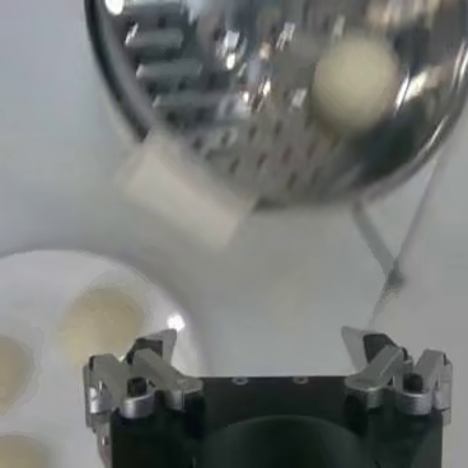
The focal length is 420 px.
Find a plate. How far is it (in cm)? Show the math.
Pixel: (10, 298)
Edge pixels: (36, 252), (36, 438)
Apparent size = 438 - 252 = 186 px
True size ~ 19.5 cm
Distance from the camera = focal length * true size / apparent size = 420 * 19.5 / 186 = 44.0 cm
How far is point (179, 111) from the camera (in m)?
0.321
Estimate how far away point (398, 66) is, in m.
0.351
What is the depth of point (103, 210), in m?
0.445
